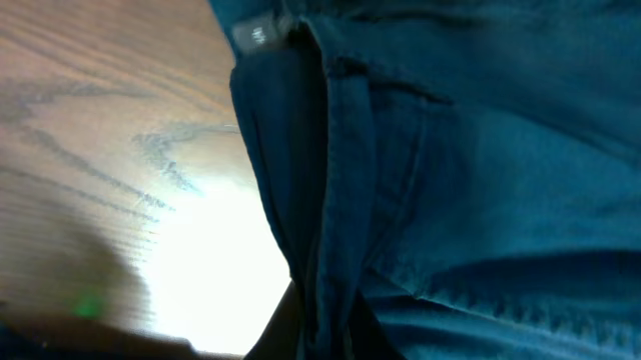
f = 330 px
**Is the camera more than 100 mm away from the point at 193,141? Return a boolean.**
True

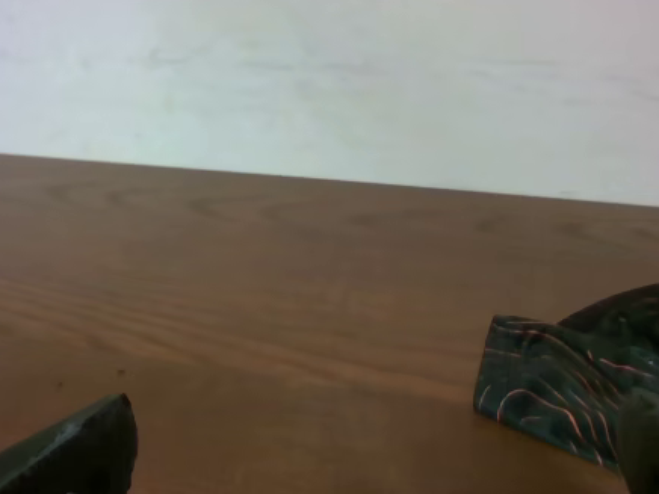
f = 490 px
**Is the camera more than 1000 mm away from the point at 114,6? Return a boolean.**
False

